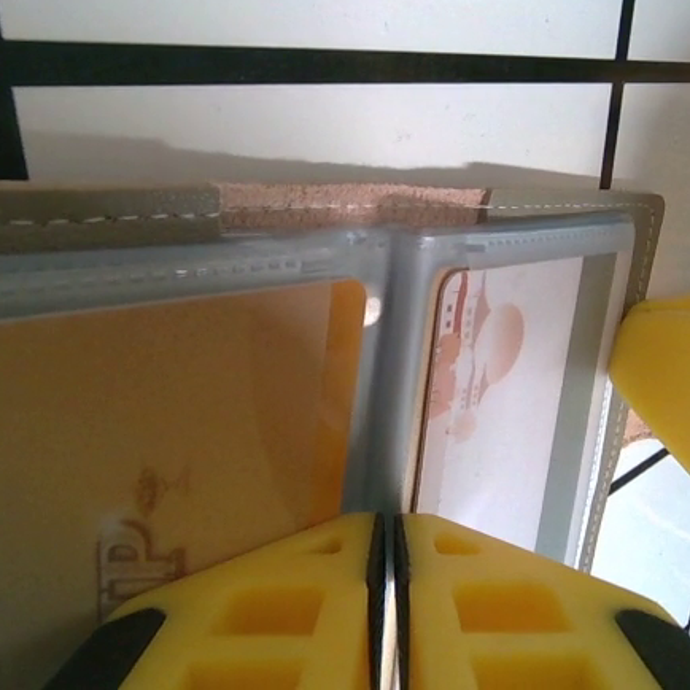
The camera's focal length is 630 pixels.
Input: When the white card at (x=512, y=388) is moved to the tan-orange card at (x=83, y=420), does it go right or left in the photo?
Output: left
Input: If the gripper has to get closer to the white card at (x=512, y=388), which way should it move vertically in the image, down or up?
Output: up
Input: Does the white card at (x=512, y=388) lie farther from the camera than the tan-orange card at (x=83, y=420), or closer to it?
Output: farther
